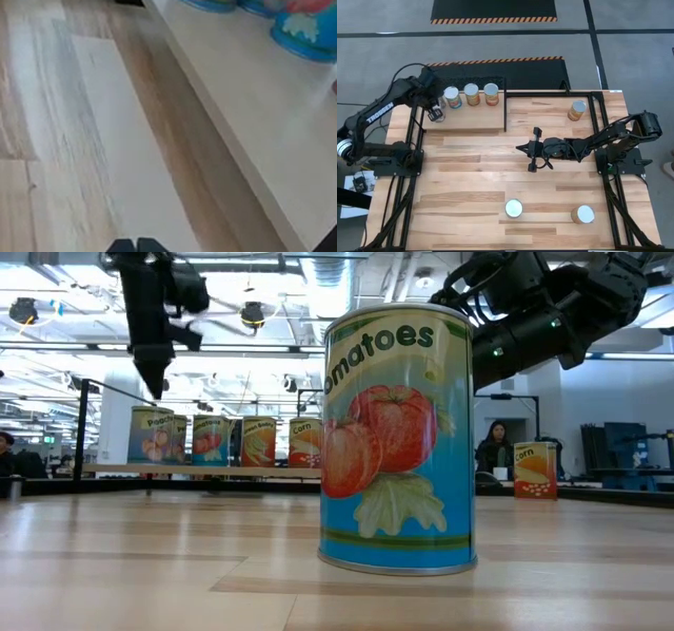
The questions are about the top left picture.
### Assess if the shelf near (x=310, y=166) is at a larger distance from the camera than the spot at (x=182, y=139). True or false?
false

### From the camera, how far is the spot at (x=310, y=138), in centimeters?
33.7 cm

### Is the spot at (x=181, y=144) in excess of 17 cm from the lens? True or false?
true

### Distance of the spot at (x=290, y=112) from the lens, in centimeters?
35.9 cm

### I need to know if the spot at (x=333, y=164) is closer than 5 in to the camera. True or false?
false

